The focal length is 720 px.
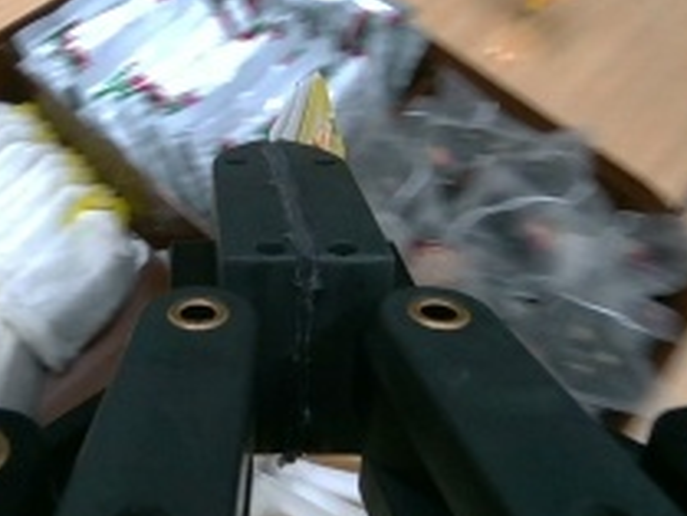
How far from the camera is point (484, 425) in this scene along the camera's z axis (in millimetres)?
65

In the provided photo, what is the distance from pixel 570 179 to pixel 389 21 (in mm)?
90

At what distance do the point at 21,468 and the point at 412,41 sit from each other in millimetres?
255

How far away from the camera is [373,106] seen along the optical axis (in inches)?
11.02

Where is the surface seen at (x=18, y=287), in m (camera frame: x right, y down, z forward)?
(-0.113, 0.011, 0.236)

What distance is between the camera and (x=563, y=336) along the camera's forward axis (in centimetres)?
24.5

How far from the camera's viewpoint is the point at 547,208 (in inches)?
10.39

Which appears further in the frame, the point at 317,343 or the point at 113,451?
the point at 317,343

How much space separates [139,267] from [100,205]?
0.094 ft

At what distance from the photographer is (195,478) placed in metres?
0.056

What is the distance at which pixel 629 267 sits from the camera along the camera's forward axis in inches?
10.40

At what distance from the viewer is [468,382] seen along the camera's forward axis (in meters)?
0.071

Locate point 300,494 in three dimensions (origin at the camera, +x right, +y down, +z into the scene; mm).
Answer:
(-13, 68, 209)

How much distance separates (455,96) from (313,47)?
58 mm

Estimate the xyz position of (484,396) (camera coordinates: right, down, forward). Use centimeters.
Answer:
(1.3, 1.3, 6.9)

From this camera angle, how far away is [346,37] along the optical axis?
0.283m

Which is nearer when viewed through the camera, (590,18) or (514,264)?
(514,264)

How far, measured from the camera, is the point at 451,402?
2.66 inches

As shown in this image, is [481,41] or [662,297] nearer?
[662,297]

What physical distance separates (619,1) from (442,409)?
427mm

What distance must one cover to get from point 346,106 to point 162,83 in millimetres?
71

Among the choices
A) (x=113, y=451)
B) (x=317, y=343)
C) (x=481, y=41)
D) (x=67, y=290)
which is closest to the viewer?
(x=113, y=451)

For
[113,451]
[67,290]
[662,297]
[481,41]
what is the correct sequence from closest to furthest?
[113,451]
[67,290]
[662,297]
[481,41]
